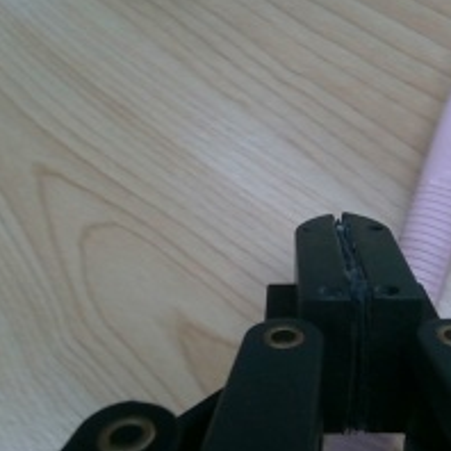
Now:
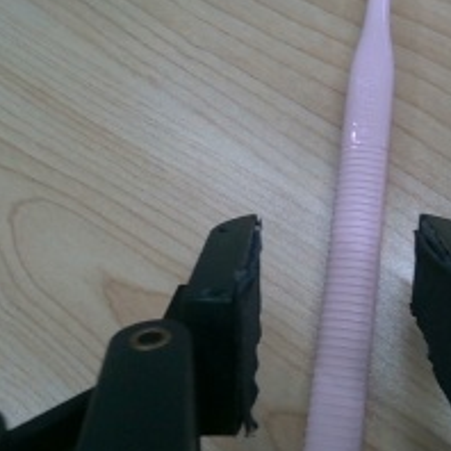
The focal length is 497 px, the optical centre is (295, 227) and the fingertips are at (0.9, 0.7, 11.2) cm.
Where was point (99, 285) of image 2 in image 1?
[173, 329]
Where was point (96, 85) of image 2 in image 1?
[183, 106]
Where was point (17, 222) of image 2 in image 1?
[88, 247]
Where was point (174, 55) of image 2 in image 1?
[269, 80]
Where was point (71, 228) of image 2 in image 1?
[147, 261]
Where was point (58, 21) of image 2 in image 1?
[145, 36]
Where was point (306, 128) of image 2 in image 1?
[414, 172]
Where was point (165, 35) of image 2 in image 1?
[259, 58]
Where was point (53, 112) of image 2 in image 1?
[135, 132]
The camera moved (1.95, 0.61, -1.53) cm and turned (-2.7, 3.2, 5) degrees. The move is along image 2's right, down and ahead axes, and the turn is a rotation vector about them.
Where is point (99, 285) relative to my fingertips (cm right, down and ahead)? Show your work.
Match in image 1: (173, 329)
Lens distortion: small
Without the rotation = (173, 329) rotated by (2.7, -3.2, -5) degrees = (153, 318)
Shift in x = 153 − 99 = 54 px
Pixels from centre = 153 − 295 = -142 px
Depth = (focal length × move right − pixels from centre × move ahead) / shift = (497 × 1.95 − (-142) × (-1.53)) / 54 = (969.15 − 217.26) / 54 = 751.89 / 54 = 13.9 cm
Right of the camera = (x − centre x) × depth / focal length = (99 − 295) × 13.9 / 497 = -5.5 cm
Down from the camera = (y − centre y) × depth / focal length = (285 − 227) × 13.9 / 497 = 1.6 cm
From the fingertips = (right, down, depth) − fingertips = (-5.5, 1.6, 13.9) − (0.9, 0.7, 11.2) = (-6.4, 0.9, 2.7) cm
Between the fingers? no
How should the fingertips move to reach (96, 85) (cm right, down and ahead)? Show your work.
Match in image 1: (183, 106)
Lens distortion: small
Without the rotation = (183, 106) rotated by (2.7, -3.2, -5) degrees = (140, 91)
Shift in x = 140 − 96 = 44 px
Pixels from centre = 140 − 295 = -155 px
Depth = (focal length × move right − pixels from centre × move ahead) / shift = (497 × 1.95 − (-155) × (-1.53)) / 44 = (969.15 − 237.15) / 44 = 732 / 44 = 16.6 cm
Right of the camera = (x − centre x) × depth / focal length = (96 − 295) × 16.6 / 497 = -6.6 cm
Down from the camera = (y − centre y) × depth / focal length = (85 − 227) × 16.6 / 497 = -4.7 cm
From the fingertips = (right, down, depth) − fingertips = (-6.6, -4.7, 16.6) − (0.9, 0.7, 11.2) = (-7.5, -5.4, 5.4) cm
Between the fingers? no
